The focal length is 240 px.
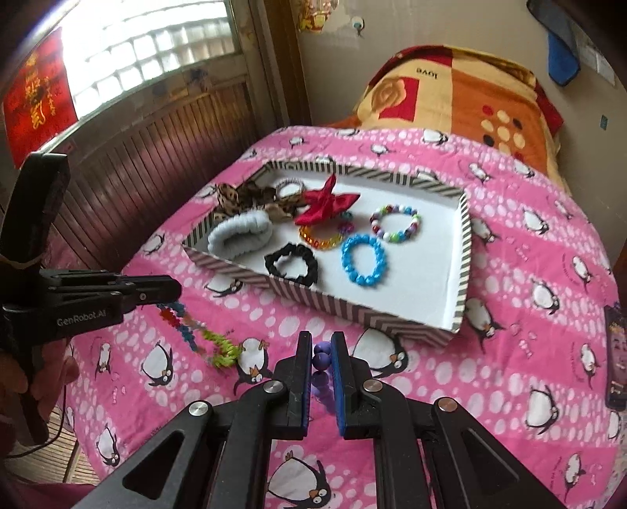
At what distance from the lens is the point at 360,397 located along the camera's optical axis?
0.237 feet

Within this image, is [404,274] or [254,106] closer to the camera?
[404,274]

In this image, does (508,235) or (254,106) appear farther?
(254,106)

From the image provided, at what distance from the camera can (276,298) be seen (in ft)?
0.830

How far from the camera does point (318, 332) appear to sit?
22.3 centimetres

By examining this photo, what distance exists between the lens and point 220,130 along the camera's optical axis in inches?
21.17

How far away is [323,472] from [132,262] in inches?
16.61

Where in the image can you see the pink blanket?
(508, 274)

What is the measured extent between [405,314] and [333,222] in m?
0.153

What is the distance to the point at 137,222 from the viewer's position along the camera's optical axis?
1.431 ft

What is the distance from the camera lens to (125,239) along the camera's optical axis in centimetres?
42.1

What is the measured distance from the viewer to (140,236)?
457 mm

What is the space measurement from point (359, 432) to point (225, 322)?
21.0cm

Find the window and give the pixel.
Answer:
(149, 50)

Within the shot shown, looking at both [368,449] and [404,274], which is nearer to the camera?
[368,449]

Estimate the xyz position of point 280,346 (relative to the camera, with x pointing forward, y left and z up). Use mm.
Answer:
(220, 33, -64)

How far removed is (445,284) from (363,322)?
0.104 metres

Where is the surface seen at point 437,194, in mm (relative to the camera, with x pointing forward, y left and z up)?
(303, -175, 121)

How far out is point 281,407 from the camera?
2.72 inches
